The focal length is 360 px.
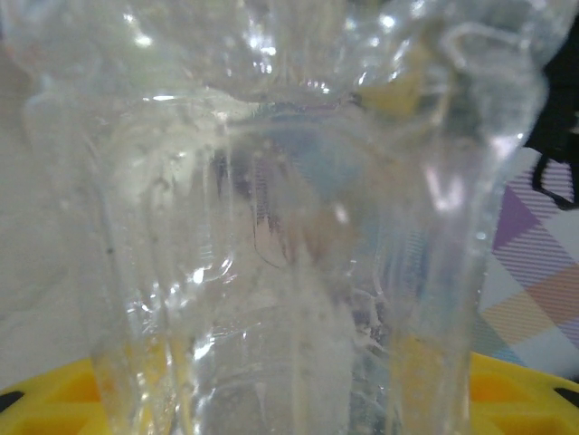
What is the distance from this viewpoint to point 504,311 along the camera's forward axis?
2.006 ft

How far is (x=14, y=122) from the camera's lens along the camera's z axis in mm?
405

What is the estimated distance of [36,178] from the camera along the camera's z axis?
38.1 centimetres

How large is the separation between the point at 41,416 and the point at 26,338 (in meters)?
0.298

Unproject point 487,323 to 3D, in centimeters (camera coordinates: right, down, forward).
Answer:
(36.1, 18.7, 62.6)

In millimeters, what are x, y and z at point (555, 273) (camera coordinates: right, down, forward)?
(442, 89, 572)

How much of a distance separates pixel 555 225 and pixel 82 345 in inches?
25.72

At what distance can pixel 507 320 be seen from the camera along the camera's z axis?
61.5 centimetres

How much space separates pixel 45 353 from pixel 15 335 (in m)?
0.027

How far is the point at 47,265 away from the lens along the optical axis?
13.11 inches

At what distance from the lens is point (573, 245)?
0.551 m

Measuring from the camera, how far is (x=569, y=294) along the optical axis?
577 mm

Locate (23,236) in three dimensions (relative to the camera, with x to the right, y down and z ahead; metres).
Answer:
(-0.248, 0.017, 0.335)

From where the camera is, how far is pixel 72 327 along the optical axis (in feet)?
1.034

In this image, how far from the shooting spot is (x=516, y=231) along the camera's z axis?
0.565 meters
